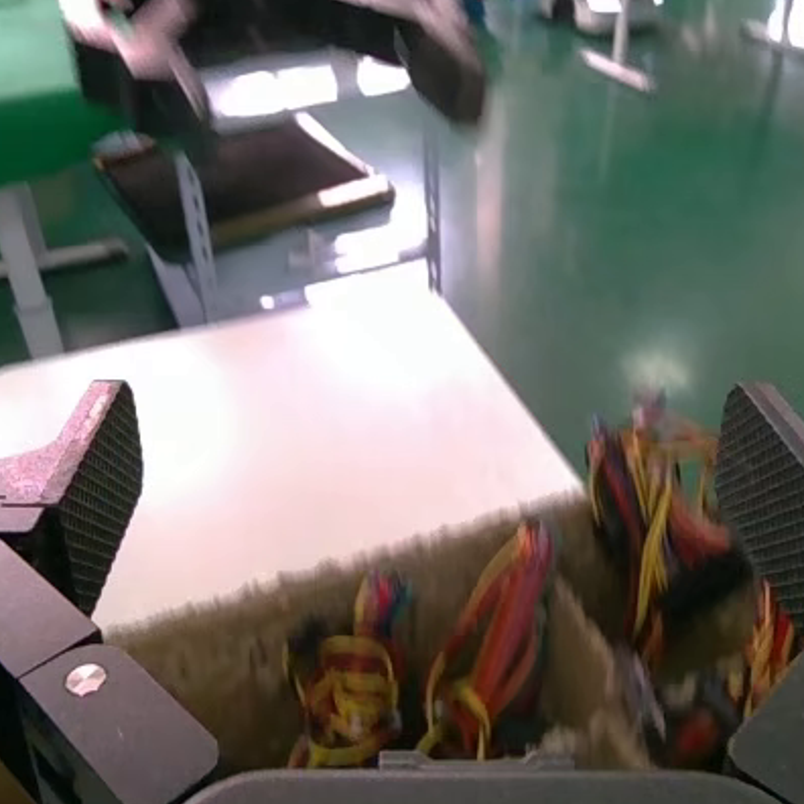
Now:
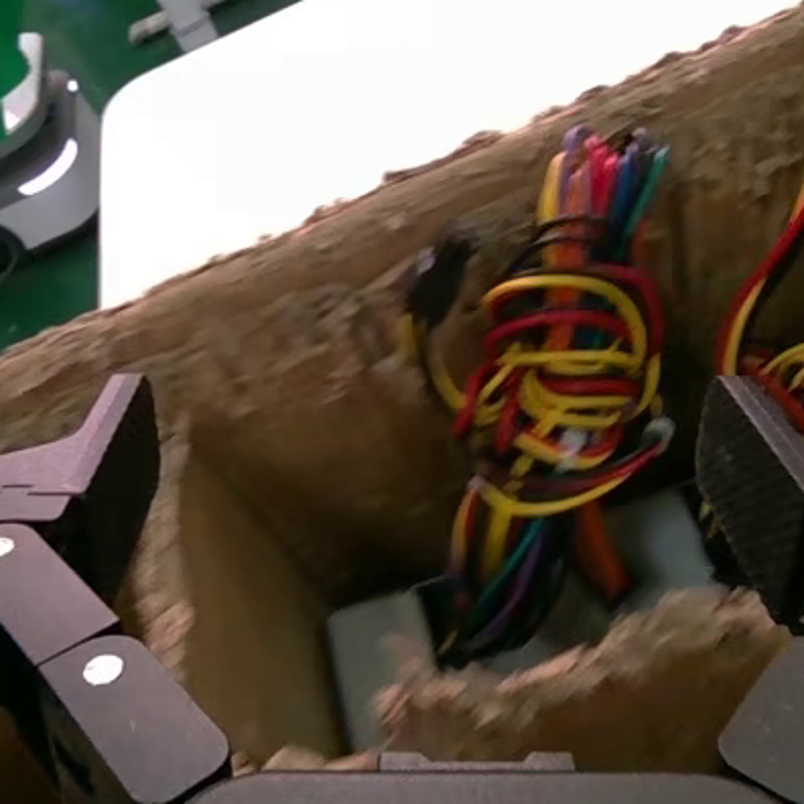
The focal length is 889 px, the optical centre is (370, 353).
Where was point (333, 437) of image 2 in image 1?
[221, 710]
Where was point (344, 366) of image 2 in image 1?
[241, 671]
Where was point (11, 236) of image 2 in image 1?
out of view
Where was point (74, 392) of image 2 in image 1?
hidden
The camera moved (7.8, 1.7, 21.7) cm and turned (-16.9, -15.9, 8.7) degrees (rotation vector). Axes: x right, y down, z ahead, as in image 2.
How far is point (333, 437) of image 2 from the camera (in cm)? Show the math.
In image 1: (221, 710)
Lens distortion: small
Without the rotation = (221, 710) rotated by (16.9, 15.9, -8.7) degrees = (505, 428)
Shift in x = 505 - 333 = 172 px
Pixels from centre = 505 - 370 = 135 px
Depth = (focal length * move right - pixels from centre * move ahead) / shift = (889 * 7.8 - 135 * 21.7) / 172 = (6934.2 - 2929.5) / 172 = 4004.7 / 172 = 23.3 cm
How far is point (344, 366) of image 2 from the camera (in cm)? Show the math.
In image 1: (241, 671)
Lens distortion: small
Without the rotation = (241, 671) rotated by (16.9, 15.9, -8.7) degrees = (518, 393)
Shift in x = 518 - 344 = 174 px
Pixels from centre = 518 - 370 = 148 px
Depth = (focal length * move right - pixels from centre * move ahead) / shift = (889 * 7.8 - 148 * 21.7) / 174 = (6934.2 - 3211.6) / 174 = 3722.6 / 174 = 21.4 cm
